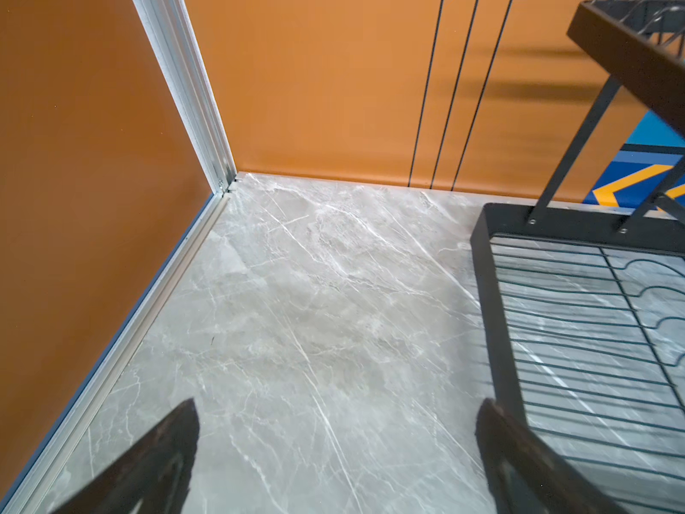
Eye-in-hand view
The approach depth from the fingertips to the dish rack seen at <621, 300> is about 8.0 inches.
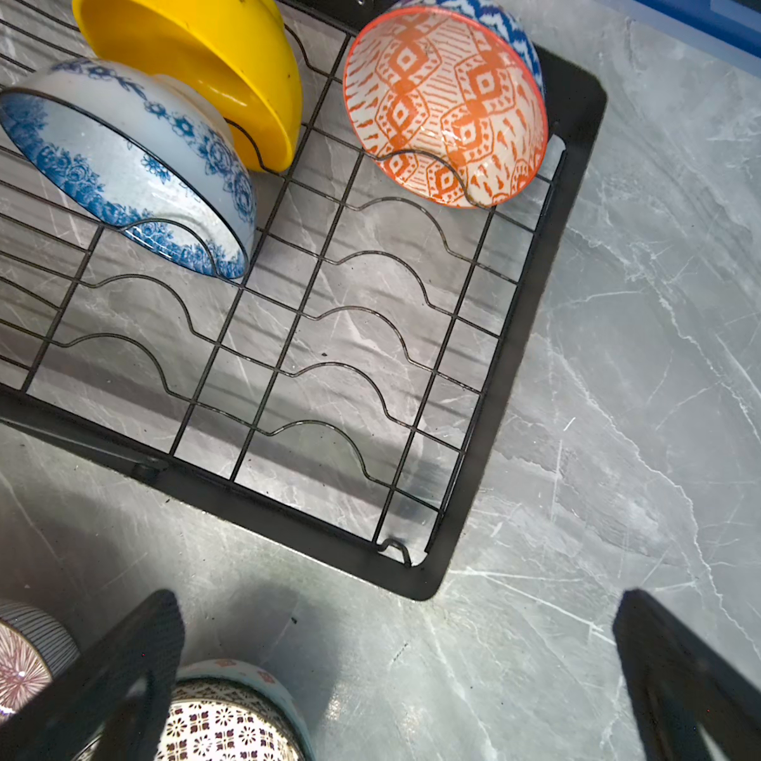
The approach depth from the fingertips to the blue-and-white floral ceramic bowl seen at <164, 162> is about 5.1 inches.
